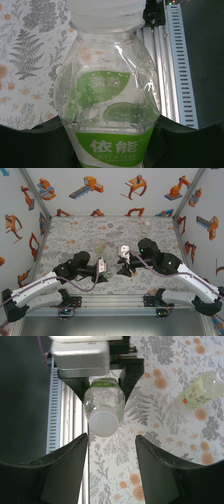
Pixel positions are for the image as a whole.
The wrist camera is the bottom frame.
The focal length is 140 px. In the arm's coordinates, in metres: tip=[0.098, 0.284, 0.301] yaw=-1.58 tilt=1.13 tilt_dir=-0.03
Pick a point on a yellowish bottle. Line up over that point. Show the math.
Yellowish bottle: pixel (199, 392)
Spot straight below the gripper: (111, 437)
Error right in the picture ≈ 0.203 m
Error up in the picture ≈ 0.120 m
Picture right, in the arm's axes = (cos(yaw), sin(yaw)) = (cos(-1.58), sin(-1.58)) = (-0.009, -1.000)
Picture up, in the arm's axes = (-sin(yaw), cos(yaw)) = (1.000, -0.009)
Move = error right × picture right + error up × picture up = 0.203 × (-0.009, -1.000) + 0.120 × (1.000, -0.009) = (0.118, -0.204) m
Goal = tip + move = (0.098, 0.284) + (0.118, -0.204) = (0.216, 0.080) m
Length of the move = √(0.118² + (-0.204)²) = 0.236 m
Lined up before moving (within 0.02 m)? 0.236 ≥ 0.02, so no
